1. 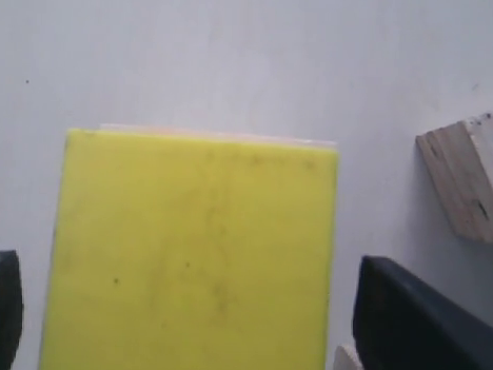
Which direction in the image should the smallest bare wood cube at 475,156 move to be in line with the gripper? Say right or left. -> Left.
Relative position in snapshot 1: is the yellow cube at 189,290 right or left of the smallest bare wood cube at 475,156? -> Left.
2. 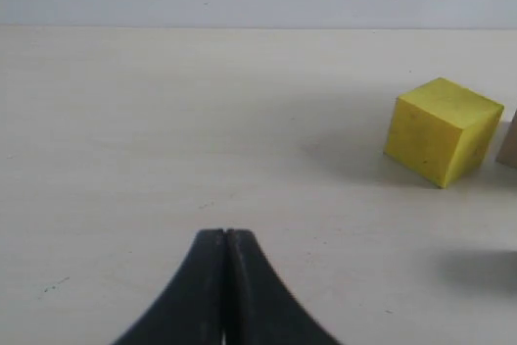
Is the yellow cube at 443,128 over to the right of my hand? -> Yes.
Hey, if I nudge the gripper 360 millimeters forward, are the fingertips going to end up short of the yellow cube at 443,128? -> No.
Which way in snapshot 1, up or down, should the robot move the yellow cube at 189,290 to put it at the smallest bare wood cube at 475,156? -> Up.
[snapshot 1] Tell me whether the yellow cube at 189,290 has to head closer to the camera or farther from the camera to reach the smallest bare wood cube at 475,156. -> Farther.
